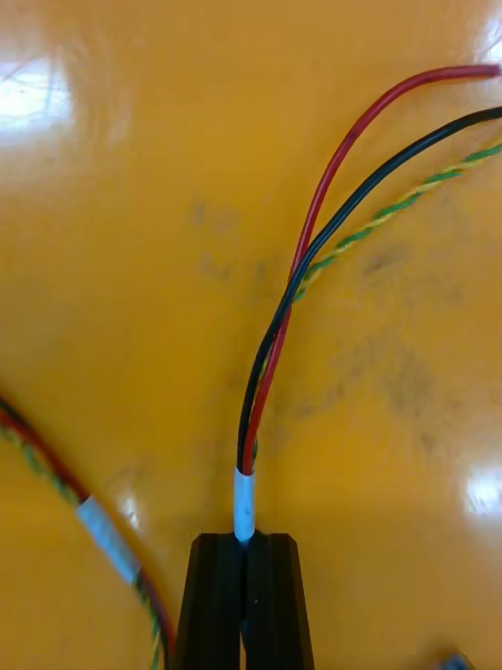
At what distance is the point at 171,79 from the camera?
0.263 ft

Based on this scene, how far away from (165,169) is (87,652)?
0.130 m

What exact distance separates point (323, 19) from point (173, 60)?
28 millimetres

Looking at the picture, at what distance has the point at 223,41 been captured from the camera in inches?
3.08

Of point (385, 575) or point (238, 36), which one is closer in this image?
point (238, 36)

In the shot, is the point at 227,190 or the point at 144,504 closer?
the point at 227,190

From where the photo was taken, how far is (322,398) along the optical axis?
0.098 meters

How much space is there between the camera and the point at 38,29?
7.8 centimetres

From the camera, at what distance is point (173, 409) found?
0.099 m

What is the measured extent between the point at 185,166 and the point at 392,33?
0.044 meters

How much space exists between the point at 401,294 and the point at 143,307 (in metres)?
0.054

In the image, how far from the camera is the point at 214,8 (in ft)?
0.252

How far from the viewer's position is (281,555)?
96 mm

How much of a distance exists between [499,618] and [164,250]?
0.127m

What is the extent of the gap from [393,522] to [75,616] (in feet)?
0.291

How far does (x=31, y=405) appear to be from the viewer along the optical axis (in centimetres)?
9.9

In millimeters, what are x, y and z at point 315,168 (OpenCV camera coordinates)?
(12, -32, 84)

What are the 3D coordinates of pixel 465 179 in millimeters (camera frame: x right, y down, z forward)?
(41, -30, 85)

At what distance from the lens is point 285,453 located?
0.336 feet

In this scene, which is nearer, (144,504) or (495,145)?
(495,145)

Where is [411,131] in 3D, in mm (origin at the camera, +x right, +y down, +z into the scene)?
(30, -38, 82)
